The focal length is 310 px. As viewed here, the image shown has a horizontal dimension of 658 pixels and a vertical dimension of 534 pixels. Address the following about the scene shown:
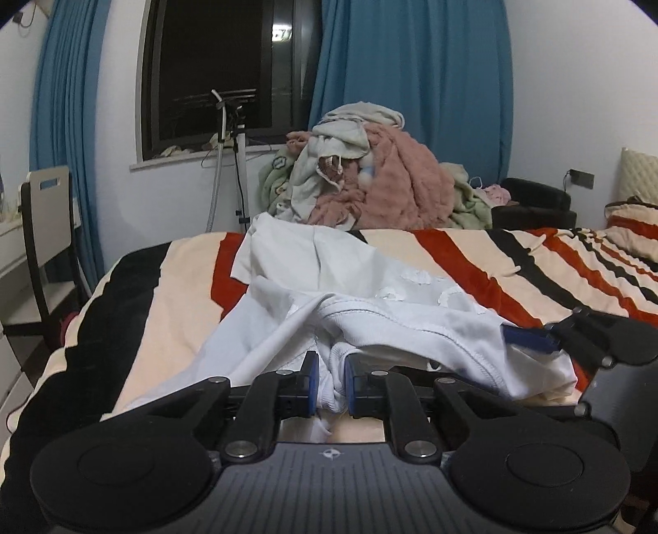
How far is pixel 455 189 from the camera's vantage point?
1.320 metres

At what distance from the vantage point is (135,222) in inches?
56.72

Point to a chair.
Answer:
(45, 214)

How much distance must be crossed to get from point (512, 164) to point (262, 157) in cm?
168.2

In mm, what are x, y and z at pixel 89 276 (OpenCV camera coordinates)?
(-1355, -55, 1326)

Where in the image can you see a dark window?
[214,62]

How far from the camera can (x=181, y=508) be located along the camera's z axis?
4.1 cm

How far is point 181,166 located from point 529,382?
5.581 ft

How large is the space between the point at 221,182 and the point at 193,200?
0.244 m

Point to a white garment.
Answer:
[370,279]

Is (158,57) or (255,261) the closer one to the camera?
(255,261)

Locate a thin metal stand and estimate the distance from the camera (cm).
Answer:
[242,164], 121.1 cm

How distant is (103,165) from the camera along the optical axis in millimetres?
1257

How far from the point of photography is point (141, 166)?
1.339 m

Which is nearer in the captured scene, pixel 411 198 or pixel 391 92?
pixel 411 198

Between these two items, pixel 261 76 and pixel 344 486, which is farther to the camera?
pixel 261 76

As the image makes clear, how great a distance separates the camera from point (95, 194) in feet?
4.186

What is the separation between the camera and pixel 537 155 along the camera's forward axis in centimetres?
154.0

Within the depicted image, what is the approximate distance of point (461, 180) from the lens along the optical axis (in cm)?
131.0

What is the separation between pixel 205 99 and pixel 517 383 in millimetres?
1846

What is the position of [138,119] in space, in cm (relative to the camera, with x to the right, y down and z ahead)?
(-105.4, -90.9, 125.0)
